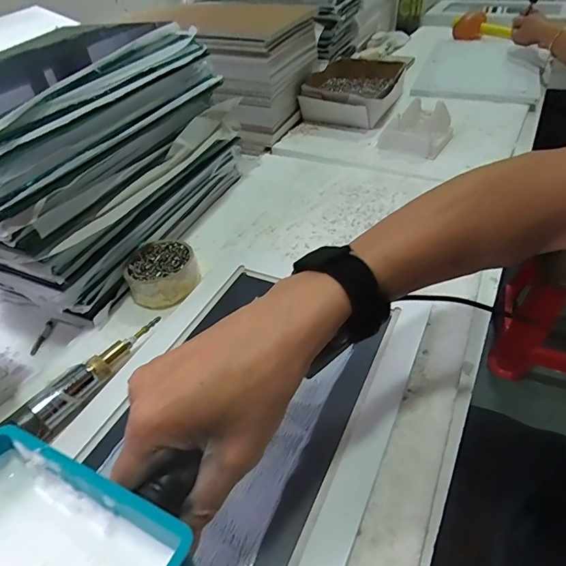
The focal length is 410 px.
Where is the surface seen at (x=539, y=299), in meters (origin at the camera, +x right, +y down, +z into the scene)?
(0.817, 0.051, 1.319)

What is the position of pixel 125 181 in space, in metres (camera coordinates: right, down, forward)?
(-0.186, -0.120, 0.488)

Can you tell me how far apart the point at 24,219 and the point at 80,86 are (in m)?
0.164

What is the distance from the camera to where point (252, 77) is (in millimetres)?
719

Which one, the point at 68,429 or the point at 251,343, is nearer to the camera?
the point at 251,343

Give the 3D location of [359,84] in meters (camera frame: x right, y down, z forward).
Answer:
(0.178, -0.464, 0.968)

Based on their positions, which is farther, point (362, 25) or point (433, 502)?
point (362, 25)

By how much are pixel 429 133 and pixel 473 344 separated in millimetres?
474

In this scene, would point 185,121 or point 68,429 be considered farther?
point 185,121

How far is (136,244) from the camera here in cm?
51.8

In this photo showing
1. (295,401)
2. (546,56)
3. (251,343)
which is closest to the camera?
(251,343)

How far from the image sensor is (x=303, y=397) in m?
0.371

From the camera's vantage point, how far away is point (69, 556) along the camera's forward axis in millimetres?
160

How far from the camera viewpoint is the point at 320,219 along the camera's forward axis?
599mm

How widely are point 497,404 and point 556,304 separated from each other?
36.7cm

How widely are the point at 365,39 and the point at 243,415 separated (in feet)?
4.826

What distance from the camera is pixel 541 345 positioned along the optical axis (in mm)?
1369

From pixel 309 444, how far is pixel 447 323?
0.657 ft

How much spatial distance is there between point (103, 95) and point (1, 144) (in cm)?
12.8

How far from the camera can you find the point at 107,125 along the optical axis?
449 mm

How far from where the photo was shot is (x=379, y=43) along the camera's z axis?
4.389ft

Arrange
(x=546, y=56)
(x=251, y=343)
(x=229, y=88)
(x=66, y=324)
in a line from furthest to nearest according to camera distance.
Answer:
(x=546, y=56), (x=229, y=88), (x=66, y=324), (x=251, y=343)

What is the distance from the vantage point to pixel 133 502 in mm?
156
